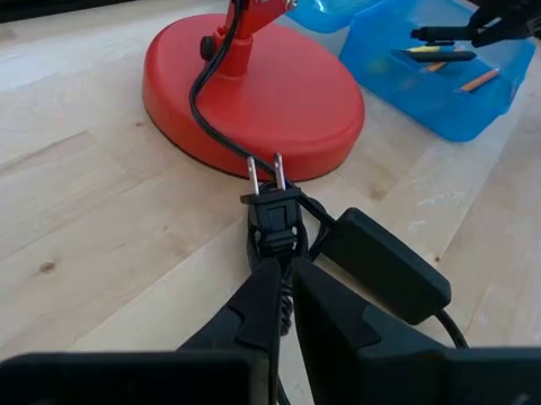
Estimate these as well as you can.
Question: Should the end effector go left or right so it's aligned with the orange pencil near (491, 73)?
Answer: right

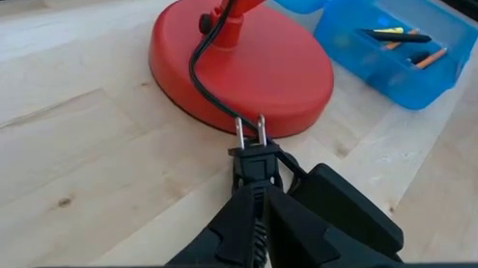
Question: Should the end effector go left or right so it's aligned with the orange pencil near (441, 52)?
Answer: right

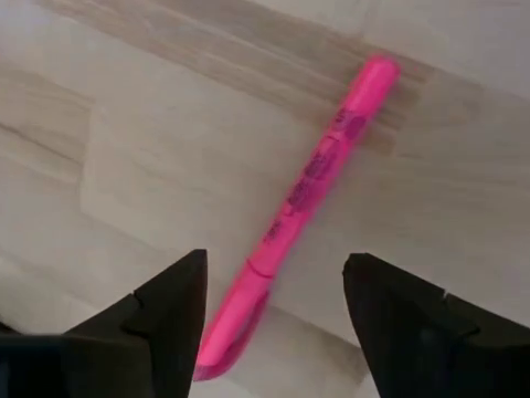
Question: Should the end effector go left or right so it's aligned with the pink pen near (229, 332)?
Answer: left

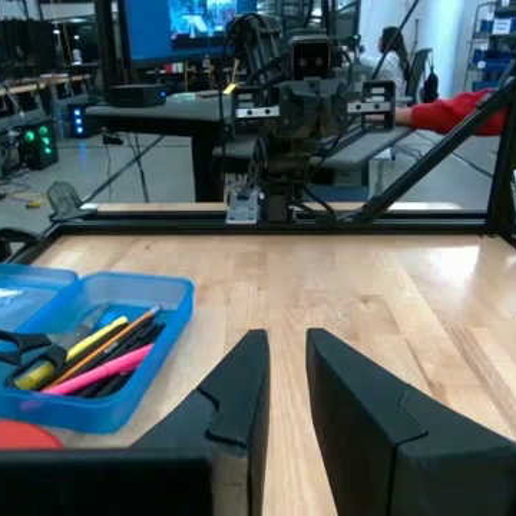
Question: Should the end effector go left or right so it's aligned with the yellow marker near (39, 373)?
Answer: left

